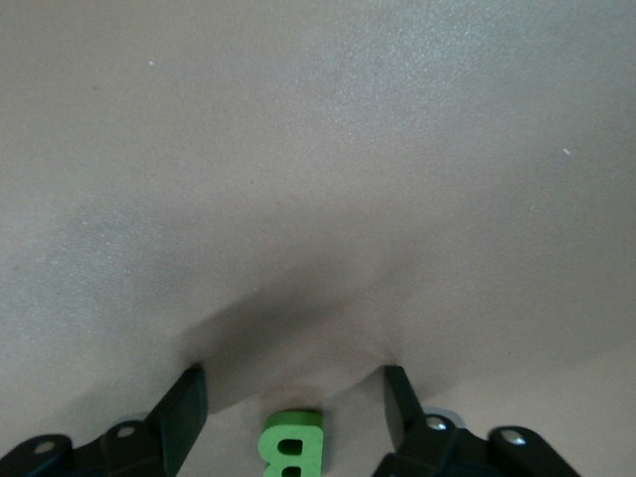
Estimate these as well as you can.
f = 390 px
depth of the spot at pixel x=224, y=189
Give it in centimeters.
It's about 13.8 centimeters away.
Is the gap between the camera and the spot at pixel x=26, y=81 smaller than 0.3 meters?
yes
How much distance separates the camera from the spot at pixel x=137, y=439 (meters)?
Depth: 0.104 meters.
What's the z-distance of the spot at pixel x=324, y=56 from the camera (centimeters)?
I'd say 13.1 centimeters.
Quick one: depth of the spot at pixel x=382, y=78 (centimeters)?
Close to 13.2 centimeters.
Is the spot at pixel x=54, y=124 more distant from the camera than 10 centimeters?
yes
